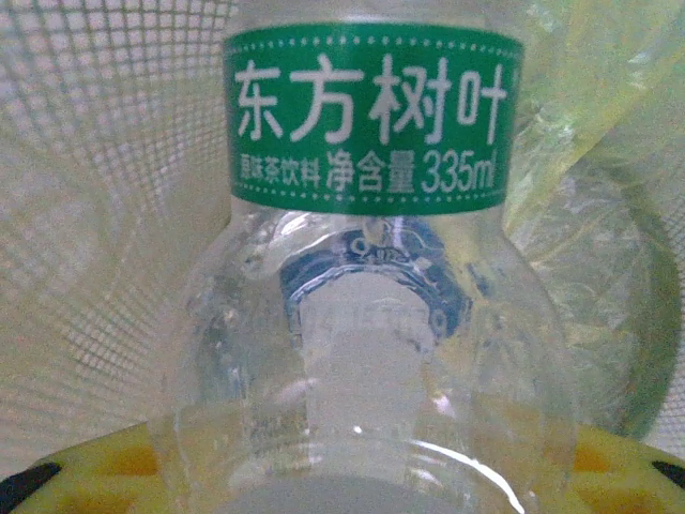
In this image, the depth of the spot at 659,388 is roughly 8.2 inches.
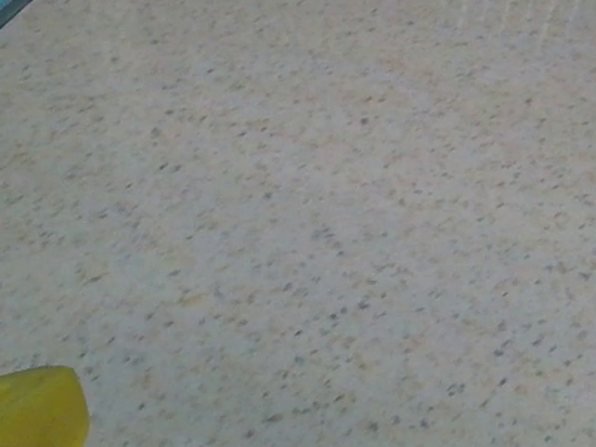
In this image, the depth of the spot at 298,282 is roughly 9.1 inches.
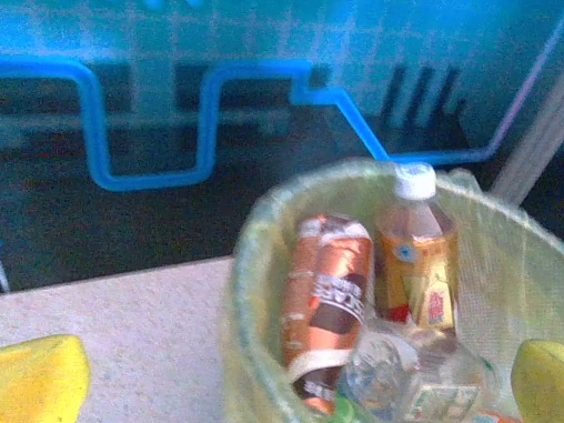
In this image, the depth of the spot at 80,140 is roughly 17.2 inches.
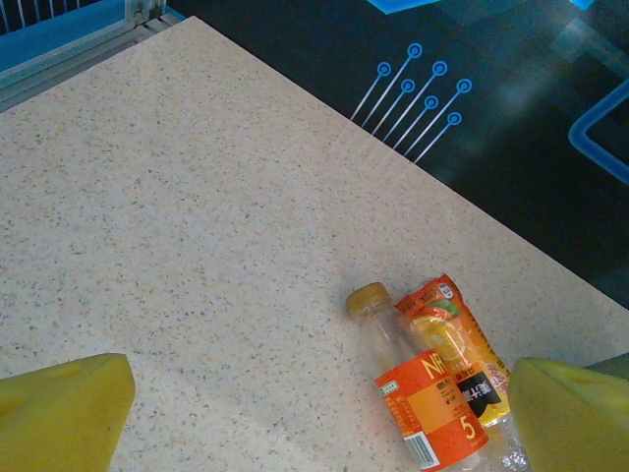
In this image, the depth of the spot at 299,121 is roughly 19.3 inches.
